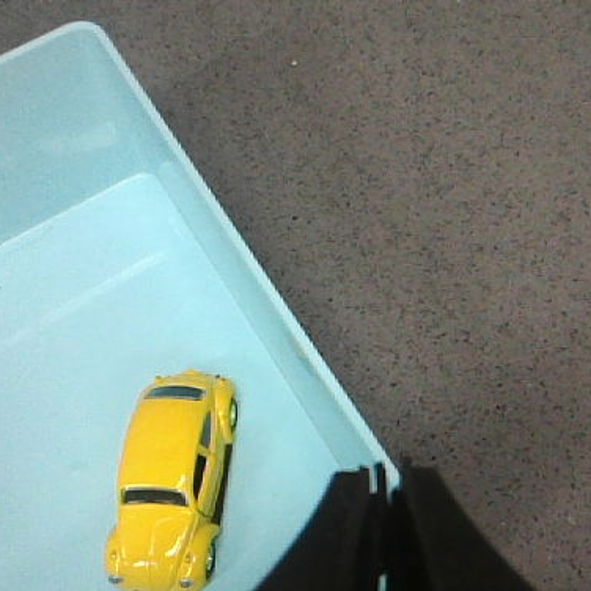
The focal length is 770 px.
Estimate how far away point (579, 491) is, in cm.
36.7
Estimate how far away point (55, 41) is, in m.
0.366
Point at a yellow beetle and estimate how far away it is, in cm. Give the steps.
Pixel: (181, 433)
Endpoints: (118, 472), (223, 490)
Span in pixels = √((223 - 118)² + (490 - 472)²) = 107 px
True span ≈ 5.0 cm
Depth = focal length × true span / span in pixels = 770 × 5.0 / 107 = 36.0 cm
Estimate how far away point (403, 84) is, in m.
0.484
